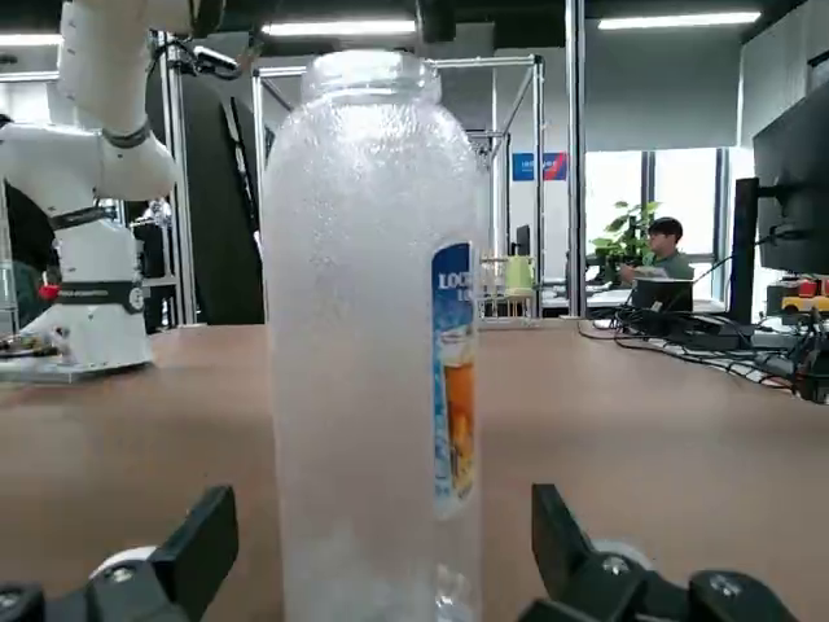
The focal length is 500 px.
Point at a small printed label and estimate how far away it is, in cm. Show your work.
Position in the image: (454, 336)
Endpoints: (453, 245), (456, 508)
Span in the image = √((456 − 453)² + (508 − 245)²) = 263 px
Physical span ≈ 10.0 cm
Depth = focal length × physical span / span in the image = 500 × 10.0 / 263 = 19.0 cm
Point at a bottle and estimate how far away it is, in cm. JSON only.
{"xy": [372, 214], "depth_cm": 17.1}
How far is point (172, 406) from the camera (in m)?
0.613
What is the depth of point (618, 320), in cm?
124.0
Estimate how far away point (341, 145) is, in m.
0.171
